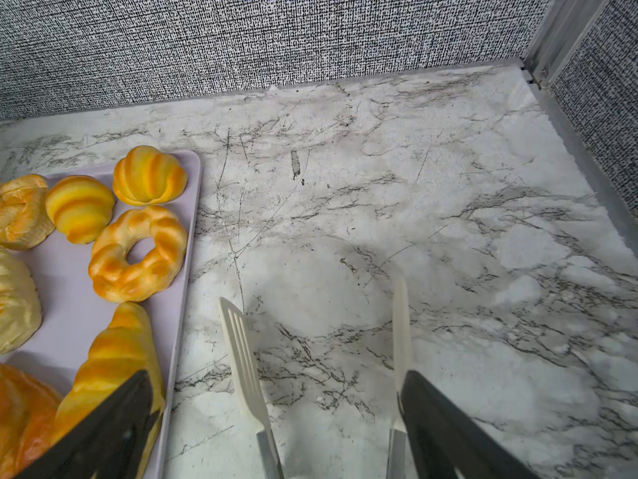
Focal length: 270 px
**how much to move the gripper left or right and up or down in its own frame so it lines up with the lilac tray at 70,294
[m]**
Move 0.231 metres left and 0.098 metres down.

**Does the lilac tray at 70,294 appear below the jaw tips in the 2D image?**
No.

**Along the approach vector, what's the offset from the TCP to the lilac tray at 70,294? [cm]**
Something like 17.3 centimetres.

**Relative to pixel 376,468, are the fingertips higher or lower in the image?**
The fingertips are higher in the image.

